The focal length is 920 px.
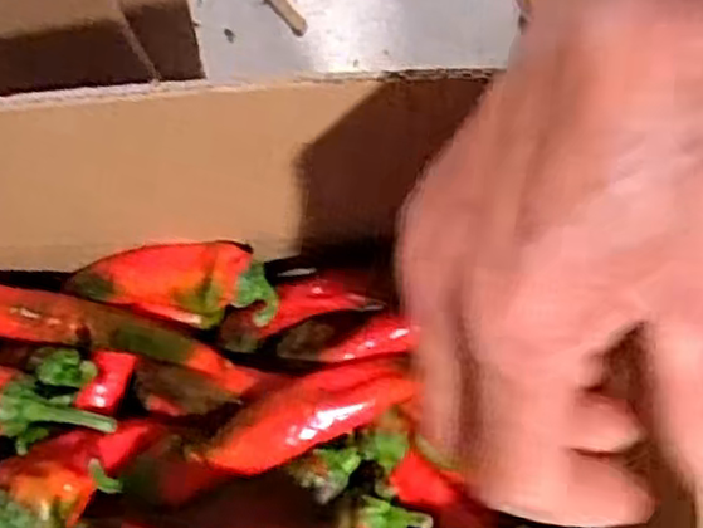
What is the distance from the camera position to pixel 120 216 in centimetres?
32.9

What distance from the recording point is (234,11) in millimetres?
685

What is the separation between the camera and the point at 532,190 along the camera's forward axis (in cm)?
18.8

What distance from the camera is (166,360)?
0.34m

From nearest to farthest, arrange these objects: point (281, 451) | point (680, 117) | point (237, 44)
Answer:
point (680, 117) < point (281, 451) < point (237, 44)

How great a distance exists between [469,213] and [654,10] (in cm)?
5.6

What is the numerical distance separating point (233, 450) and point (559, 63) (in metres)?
0.18

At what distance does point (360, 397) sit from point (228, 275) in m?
0.06

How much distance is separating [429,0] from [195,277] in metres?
0.43

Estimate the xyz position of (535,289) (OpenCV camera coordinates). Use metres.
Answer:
(0.037, 0.005, 0.185)

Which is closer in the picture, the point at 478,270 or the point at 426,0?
the point at 478,270

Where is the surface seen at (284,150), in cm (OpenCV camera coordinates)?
(-2.1, -3.7, 29.1)

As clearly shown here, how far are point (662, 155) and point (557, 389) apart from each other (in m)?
0.05

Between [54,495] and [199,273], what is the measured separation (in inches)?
3.52

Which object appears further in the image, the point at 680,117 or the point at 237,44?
the point at 237,44

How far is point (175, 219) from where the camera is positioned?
1.085ft

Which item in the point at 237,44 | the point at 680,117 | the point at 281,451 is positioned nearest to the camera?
the point at 680,117

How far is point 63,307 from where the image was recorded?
1.129 feet

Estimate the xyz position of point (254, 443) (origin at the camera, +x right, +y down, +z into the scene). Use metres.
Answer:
(-0.033, 0.061, 0.318)

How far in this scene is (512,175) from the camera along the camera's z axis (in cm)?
19.2

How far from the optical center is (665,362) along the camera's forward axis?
0.20 meters

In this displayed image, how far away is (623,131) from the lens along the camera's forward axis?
0.18 meters

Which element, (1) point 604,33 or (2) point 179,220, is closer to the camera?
(1) point 604,33
